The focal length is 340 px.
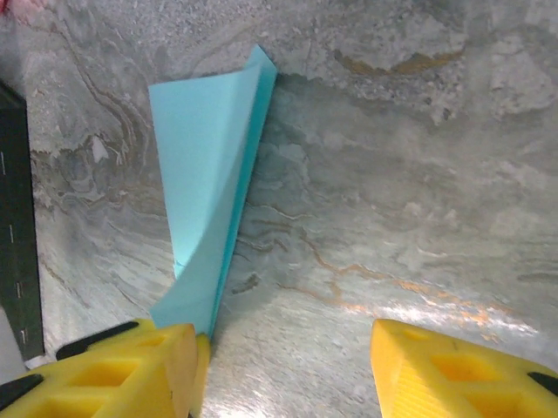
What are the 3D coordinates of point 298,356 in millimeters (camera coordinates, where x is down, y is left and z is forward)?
(70, -9, 161)

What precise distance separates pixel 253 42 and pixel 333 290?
105 mm

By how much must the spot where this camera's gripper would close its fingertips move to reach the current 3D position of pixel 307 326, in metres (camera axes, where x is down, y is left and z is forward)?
(0.017, -0.011, 0.060)

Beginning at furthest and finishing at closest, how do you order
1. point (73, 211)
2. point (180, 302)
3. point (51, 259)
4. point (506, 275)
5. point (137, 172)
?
point (51, 259), point (73, 211), point (137, 172), point (180, 302), point (506, 275)

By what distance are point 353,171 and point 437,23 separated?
0.050 meters

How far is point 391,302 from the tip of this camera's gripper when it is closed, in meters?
0.051

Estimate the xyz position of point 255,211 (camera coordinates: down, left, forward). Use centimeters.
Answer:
(0.1, 1.2, 15.6)

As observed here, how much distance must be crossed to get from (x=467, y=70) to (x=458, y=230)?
0.152ft

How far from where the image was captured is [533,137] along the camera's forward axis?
88mm

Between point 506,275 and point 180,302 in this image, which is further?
point 180,302

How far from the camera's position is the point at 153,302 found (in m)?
0.237

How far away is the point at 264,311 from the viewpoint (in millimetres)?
168

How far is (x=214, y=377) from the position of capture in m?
0.211

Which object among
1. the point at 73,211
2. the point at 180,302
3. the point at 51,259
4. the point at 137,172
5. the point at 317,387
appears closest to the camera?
the point at 317,387

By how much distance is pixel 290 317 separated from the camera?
0.519ft

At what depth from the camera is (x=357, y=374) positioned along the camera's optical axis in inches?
5.57

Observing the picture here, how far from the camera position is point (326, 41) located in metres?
0.117

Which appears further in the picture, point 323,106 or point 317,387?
point 317,387

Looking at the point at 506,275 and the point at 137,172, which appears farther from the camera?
the point at 137,172

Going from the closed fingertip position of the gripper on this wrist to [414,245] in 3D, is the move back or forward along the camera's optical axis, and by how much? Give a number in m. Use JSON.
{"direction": "forward", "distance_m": 0.021}

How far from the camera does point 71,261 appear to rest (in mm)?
318

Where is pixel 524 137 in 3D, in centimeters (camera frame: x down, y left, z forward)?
(-1.9, -6.5, 8.9)

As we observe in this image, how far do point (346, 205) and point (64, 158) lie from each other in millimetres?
251

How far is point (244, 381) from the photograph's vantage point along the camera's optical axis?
0.192 meters

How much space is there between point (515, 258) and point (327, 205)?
63mm

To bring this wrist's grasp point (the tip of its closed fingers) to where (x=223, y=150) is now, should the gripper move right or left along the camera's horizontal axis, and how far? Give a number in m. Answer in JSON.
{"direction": "left", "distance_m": 0.027}

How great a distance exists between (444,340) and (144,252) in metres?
0.199
